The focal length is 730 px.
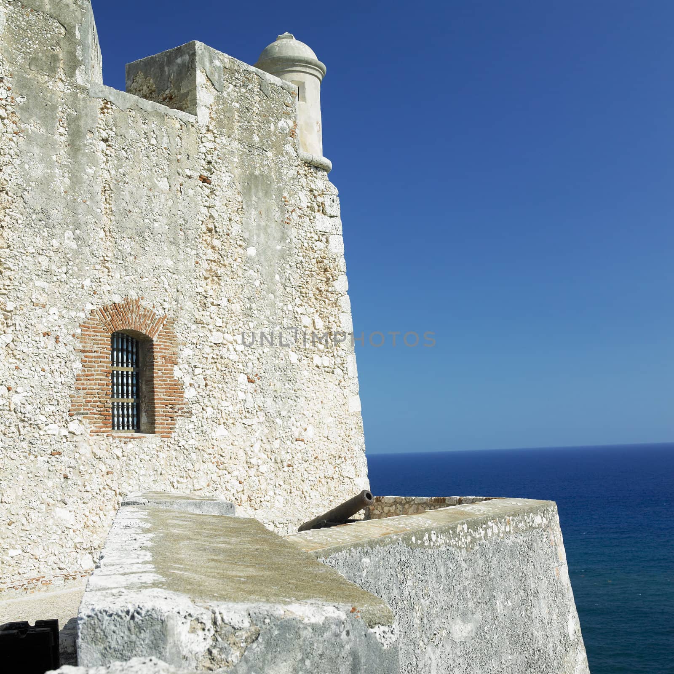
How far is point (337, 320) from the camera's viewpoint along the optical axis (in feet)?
37.7

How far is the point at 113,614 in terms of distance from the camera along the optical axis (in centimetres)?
178

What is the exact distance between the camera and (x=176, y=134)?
9.41 metres

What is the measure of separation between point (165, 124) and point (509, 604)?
23.2 ft

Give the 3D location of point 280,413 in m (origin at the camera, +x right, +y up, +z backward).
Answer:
(-0.80, -1.08, -10.35)

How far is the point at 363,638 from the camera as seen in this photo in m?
2.16

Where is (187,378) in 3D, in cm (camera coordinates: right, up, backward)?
(-190, -53, -927)

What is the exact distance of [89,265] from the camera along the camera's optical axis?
8336 millimetres

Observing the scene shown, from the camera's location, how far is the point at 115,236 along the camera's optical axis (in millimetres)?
8625

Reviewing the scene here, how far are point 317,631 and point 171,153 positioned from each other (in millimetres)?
8216

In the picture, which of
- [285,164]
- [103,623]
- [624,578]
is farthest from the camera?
[624,578]

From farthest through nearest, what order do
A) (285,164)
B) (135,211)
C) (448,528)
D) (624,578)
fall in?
(624,578) > (285,164) > (135,211) > (448,528)

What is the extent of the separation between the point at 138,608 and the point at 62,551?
21.7 feet

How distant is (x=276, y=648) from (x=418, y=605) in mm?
4988

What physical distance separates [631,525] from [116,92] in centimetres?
6447

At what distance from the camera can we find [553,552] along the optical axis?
9195 millimetres

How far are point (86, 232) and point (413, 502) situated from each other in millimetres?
5925

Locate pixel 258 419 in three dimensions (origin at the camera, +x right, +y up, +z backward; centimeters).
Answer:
(-108, -113, -1002)

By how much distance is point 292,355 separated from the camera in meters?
10.7

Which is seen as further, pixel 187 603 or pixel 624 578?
pixel 624 578

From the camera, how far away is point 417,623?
6508mm

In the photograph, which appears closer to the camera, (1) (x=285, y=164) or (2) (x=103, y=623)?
(2) (x=103, y=623)

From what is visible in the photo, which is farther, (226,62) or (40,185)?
(226,62)
